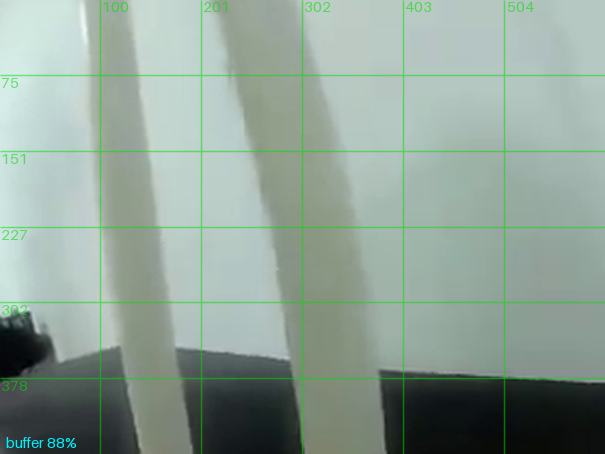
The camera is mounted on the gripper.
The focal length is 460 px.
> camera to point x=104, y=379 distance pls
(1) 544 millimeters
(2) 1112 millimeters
1
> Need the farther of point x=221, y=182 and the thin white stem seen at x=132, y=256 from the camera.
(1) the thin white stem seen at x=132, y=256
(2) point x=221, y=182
2
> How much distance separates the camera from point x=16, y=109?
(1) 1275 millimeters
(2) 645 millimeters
1
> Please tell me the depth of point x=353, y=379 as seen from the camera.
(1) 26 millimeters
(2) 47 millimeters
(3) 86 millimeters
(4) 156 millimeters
3
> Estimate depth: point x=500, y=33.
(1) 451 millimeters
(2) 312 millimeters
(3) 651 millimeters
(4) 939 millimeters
2
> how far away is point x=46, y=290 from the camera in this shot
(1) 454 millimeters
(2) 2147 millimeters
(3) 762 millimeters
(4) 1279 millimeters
4
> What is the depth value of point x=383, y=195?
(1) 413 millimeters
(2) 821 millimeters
1
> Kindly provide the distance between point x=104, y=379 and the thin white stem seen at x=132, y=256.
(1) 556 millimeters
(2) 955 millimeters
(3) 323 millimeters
1
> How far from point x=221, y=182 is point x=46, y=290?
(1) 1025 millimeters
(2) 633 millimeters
1
